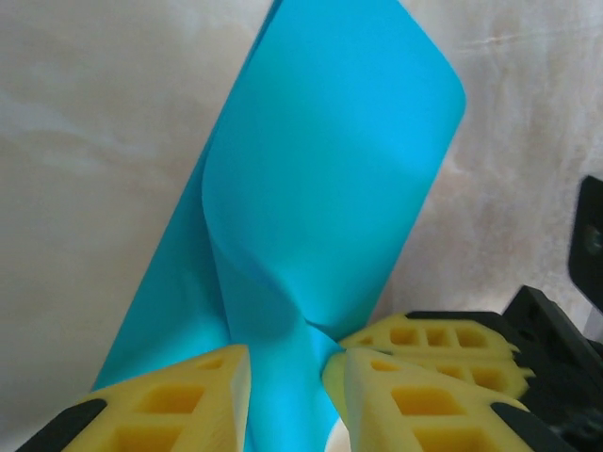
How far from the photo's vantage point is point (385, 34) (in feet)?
0.40

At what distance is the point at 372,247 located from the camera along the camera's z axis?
146 mm

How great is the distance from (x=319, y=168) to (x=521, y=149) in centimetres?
16.9

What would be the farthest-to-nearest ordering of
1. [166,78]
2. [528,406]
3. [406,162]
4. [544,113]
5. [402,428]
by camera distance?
[544,113]
[406,162]
[528,406]
[166,78]
[402,428]

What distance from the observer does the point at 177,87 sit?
8.4 cm

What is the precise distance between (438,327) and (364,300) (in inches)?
1.17

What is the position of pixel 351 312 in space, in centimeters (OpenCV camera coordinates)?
(2.3, 3.3, 14.8)

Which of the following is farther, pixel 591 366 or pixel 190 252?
pixel 591 366

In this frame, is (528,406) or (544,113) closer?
(528,406)

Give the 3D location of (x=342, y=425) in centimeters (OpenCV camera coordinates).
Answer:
(2.1, 8.8, 16.6)

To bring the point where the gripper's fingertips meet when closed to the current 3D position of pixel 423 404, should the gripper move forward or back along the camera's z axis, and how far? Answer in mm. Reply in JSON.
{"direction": "back", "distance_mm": 21}

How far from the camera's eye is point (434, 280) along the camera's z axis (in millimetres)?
191

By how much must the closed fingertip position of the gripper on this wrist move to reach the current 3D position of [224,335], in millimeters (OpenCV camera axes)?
(-22, -2, 17)

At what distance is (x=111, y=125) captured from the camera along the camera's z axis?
0.08 meters

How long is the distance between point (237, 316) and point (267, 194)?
3.7 cm

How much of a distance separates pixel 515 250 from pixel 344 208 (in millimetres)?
192

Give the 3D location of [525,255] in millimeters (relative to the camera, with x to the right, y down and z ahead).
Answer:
(174, 20, 279)

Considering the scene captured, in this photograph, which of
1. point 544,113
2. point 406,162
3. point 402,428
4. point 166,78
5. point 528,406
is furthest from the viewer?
point 544,113

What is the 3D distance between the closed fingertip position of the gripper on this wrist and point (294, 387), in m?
0.04

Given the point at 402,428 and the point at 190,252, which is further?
the point at 190,252

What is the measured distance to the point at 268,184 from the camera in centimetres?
10.7

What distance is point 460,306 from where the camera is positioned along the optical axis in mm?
221

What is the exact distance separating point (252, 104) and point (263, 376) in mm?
85

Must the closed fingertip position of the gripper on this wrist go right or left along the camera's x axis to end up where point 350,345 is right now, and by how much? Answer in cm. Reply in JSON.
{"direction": "right", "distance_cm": 2.0}

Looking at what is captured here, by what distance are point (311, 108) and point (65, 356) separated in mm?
90

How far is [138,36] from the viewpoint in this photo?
77 millimetres

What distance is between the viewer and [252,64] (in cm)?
9.5
